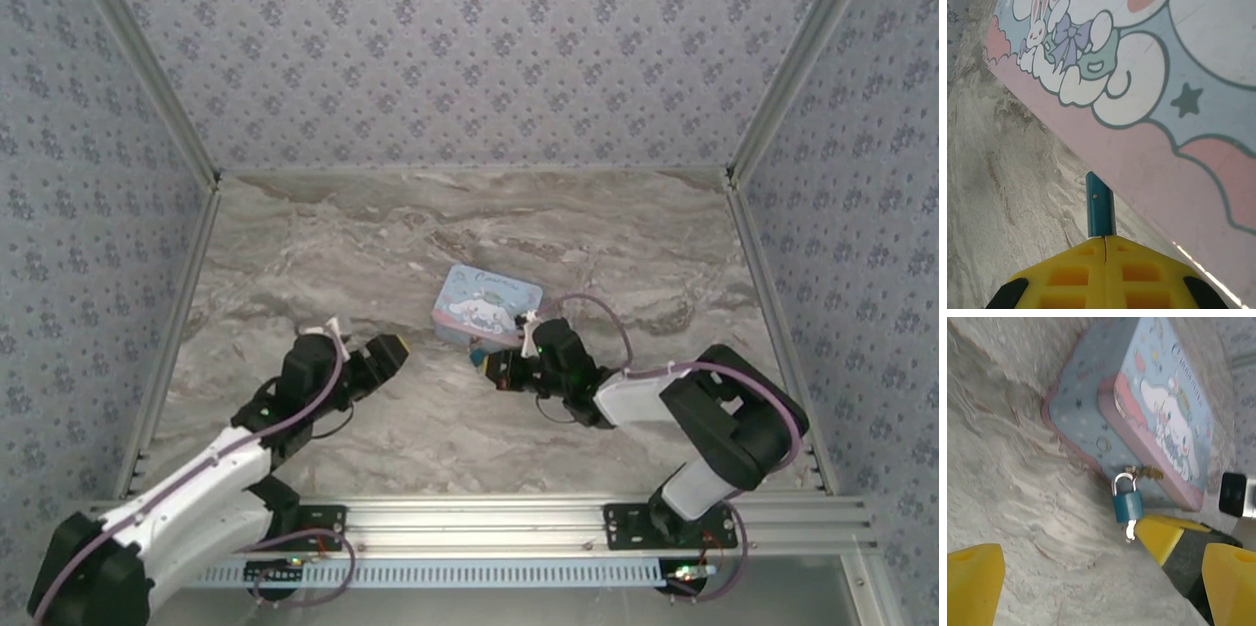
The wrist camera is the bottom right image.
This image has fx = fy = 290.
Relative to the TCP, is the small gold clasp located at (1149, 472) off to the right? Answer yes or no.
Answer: Yes
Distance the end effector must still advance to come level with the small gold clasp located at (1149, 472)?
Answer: 132 mm
